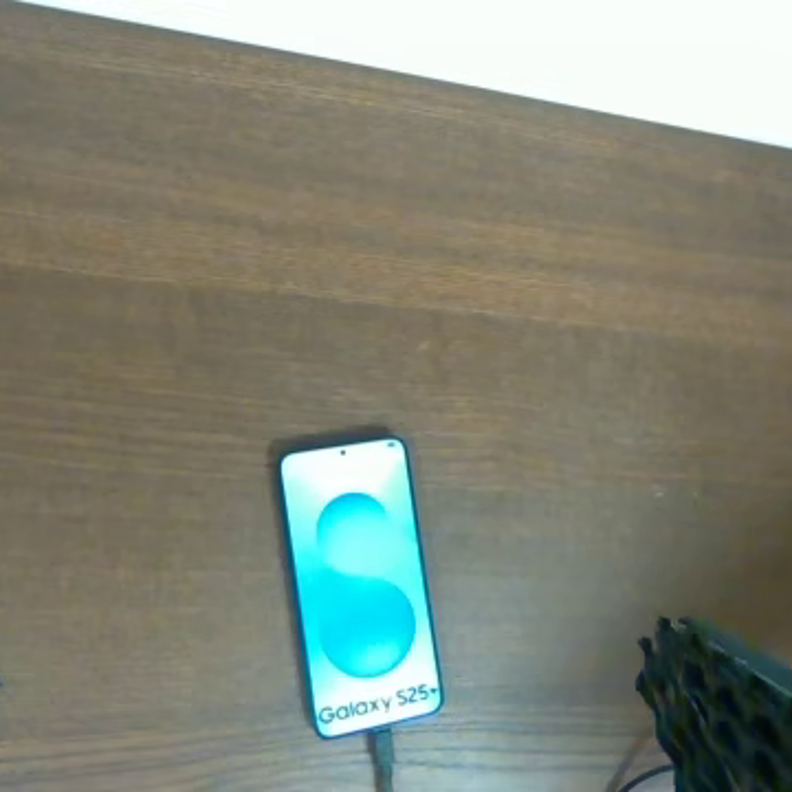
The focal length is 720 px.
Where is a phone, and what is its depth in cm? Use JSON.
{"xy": [344, 482], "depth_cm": 39.8}
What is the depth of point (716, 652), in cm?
8.6
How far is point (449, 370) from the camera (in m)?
0.433
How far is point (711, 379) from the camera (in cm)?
47.9
